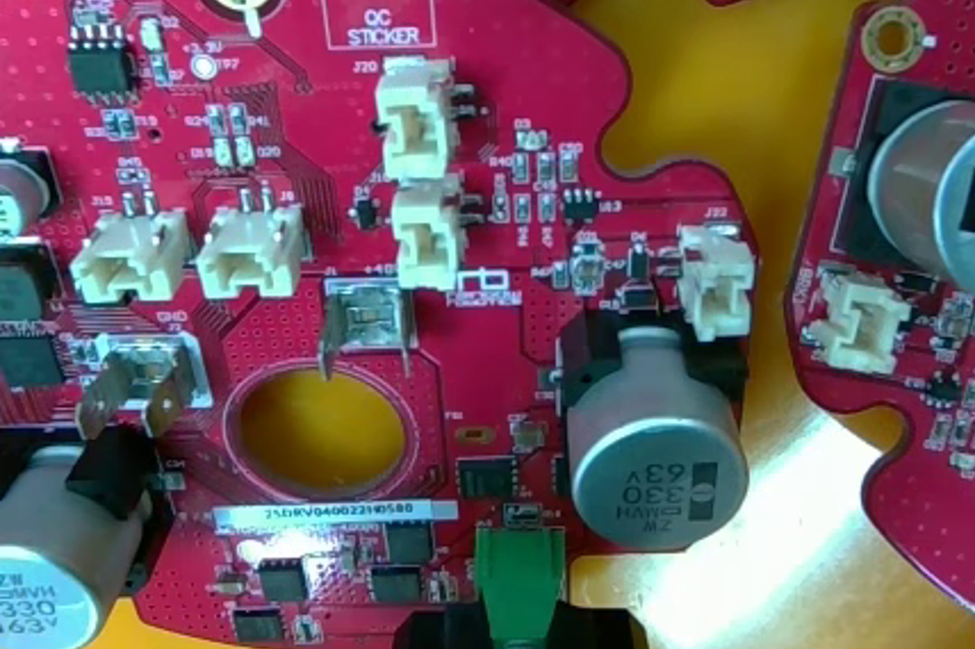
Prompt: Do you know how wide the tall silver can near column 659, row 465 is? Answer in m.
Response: 0.015

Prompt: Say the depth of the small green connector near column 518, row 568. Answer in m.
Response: 0.095

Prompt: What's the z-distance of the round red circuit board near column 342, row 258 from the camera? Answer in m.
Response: 0.087

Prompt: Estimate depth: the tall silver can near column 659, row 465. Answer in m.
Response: 0.078

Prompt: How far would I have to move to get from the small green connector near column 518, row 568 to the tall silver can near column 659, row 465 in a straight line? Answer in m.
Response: 0.026

